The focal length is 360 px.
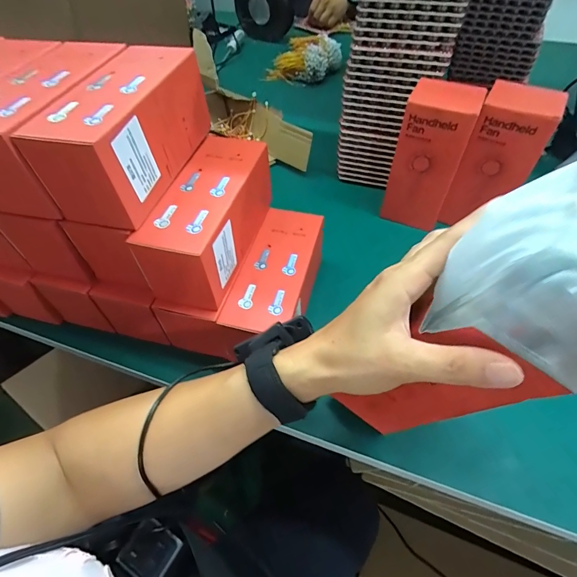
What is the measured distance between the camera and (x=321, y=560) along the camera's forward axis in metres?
0.48

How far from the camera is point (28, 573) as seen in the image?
7.77 inches

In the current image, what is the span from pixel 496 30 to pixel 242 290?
23.92 inches

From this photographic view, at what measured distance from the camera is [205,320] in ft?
1.20

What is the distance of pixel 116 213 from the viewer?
0.32 metres

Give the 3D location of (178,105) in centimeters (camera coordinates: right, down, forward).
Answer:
(-10.9, -18.3, 35.5)

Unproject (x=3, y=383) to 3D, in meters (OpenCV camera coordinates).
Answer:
(-0.635, 0.211, 0.795)

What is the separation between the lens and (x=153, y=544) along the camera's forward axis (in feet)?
1.18

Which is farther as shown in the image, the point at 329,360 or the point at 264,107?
the point at 264,107

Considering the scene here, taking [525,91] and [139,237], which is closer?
[139,237]

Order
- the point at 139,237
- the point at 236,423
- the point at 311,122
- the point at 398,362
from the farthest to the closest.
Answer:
the point at 311,122, the point at 139,237, the point at 236,423, the point at 398,362

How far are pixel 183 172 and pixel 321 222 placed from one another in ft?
0.57

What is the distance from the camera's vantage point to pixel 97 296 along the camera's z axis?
0.39 meters

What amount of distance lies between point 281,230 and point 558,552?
2.005 ft

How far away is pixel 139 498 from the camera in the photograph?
0.951 ft

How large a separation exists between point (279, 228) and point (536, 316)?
0.32 m

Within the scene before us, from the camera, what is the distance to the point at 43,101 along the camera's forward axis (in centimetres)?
30.1

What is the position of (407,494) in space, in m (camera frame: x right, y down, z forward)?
(0.192, 0.332, 0.574)

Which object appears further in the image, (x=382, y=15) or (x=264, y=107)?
(x=264, y=107)

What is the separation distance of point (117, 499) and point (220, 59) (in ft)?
3.29

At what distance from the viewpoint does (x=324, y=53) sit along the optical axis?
848mm

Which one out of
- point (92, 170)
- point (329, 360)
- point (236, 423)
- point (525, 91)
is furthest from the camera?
point (525, 91)

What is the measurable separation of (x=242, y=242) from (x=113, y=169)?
0.501ft
